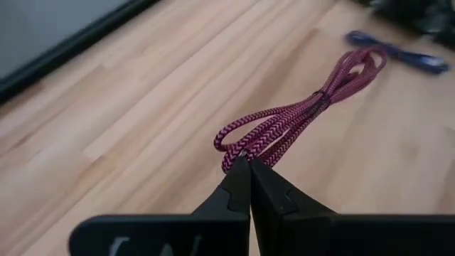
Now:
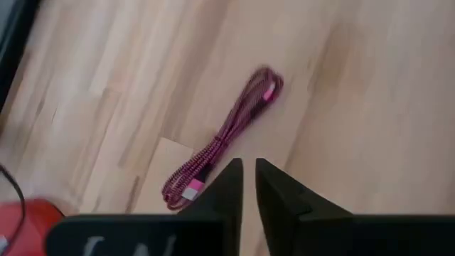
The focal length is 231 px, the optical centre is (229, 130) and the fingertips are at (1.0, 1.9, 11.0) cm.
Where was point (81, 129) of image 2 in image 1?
[56, 183]
